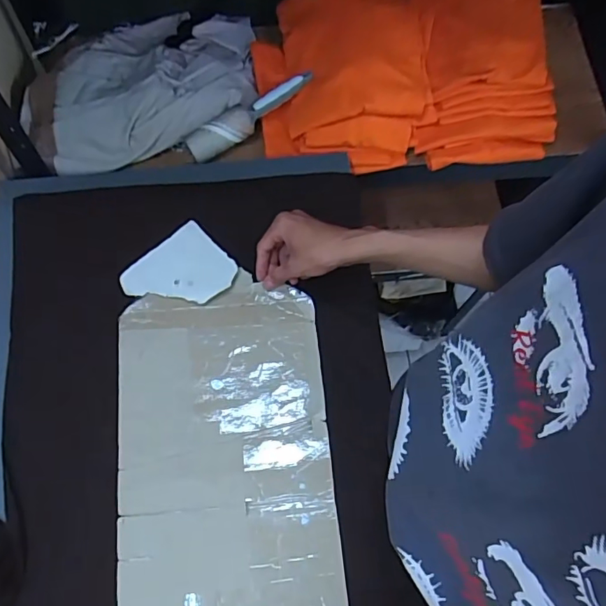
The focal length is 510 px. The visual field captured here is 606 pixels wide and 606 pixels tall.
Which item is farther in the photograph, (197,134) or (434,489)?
(197,134)

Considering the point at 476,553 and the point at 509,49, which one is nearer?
the point at 476,553

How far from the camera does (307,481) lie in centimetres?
58.8

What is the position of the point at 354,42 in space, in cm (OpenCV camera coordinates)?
(7.3, -38.5, 82.6)

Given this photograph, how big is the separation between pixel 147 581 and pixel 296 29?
845mm

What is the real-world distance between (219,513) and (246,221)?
0.432 metres

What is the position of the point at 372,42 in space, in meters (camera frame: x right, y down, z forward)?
(0.101, -0.387, 0.832)

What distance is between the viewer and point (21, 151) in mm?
712

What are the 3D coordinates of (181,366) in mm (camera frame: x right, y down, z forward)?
(-157, 82, 643)

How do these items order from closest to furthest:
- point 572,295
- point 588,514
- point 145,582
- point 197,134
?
point 588,514
point 572,295
point 145,582
point 197,134

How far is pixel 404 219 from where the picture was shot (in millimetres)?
1268

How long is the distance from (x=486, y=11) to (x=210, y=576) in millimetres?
900

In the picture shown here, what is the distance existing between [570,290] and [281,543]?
1.351 ft

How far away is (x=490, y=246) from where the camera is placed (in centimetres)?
51.5

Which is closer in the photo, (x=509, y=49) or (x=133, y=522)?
(x=133, y=522)

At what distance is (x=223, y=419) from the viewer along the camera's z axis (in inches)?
24.34

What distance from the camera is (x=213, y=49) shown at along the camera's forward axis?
0.896 m

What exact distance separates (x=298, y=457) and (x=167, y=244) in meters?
0.338

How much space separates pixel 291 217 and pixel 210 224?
0.195m

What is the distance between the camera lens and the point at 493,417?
15.08 inches

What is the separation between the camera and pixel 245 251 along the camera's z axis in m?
0.821

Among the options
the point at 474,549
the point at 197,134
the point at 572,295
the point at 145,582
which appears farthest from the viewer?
the point at 197,134

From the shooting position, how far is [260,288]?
2.250 ft
